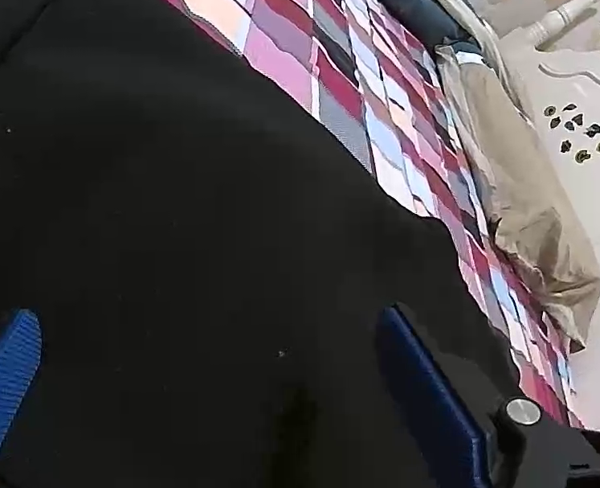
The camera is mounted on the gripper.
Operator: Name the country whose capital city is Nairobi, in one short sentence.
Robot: Nairobi is the capital of Kenya.
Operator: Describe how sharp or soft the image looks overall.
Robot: Slightly soft and grainy
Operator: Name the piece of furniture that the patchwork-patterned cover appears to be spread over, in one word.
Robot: Bed
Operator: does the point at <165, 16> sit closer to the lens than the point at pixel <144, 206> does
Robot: No.
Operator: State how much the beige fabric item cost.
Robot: Can't tell from the photo
